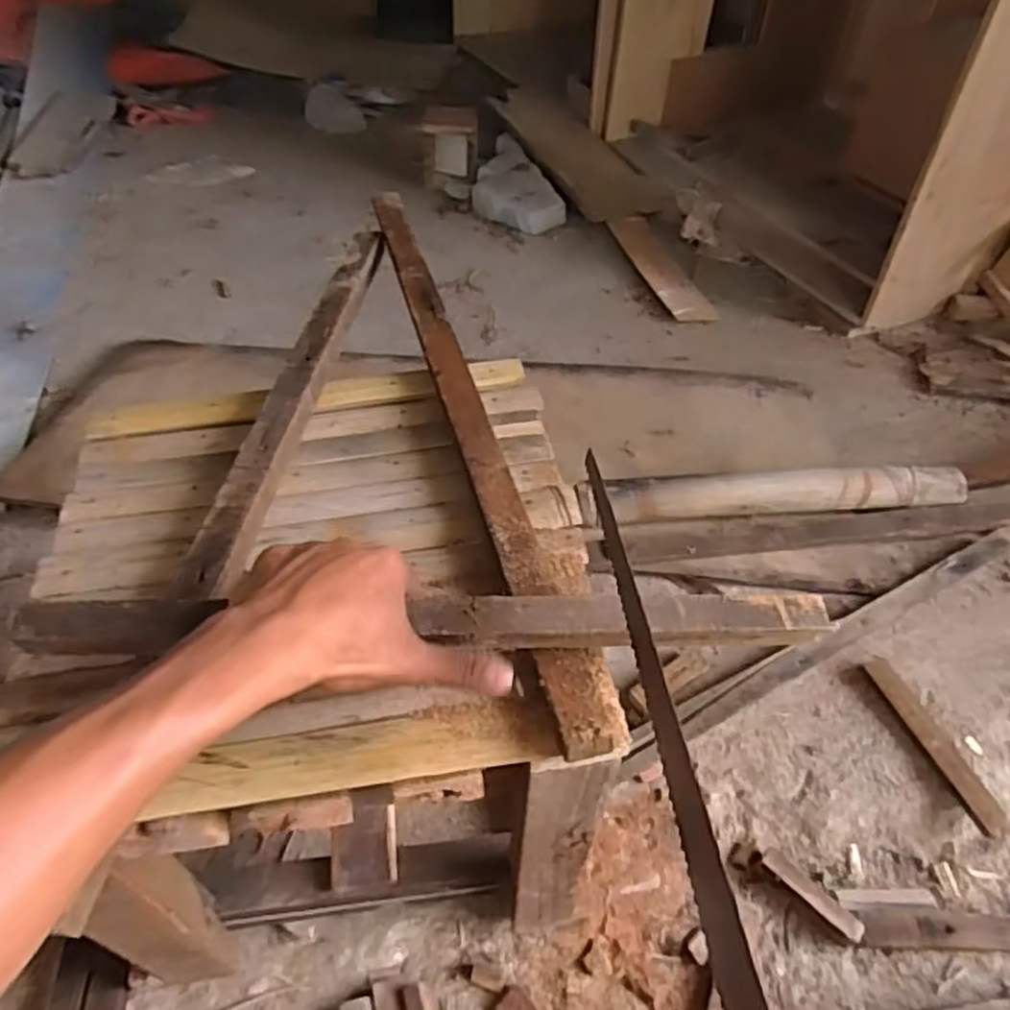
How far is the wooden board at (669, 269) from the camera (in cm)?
154.0
